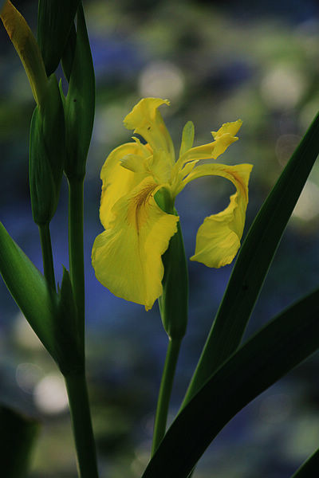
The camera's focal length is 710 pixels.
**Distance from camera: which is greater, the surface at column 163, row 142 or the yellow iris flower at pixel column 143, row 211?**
the surface at column 163, row 142

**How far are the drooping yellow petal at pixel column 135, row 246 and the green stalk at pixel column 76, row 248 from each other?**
around 0.021 metres

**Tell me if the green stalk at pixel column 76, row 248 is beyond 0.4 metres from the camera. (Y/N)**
N

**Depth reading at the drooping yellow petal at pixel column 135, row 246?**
around 0.242 metres

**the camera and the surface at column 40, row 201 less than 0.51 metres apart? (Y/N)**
Y

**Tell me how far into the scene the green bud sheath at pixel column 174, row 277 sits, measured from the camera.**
around 0.263 metres

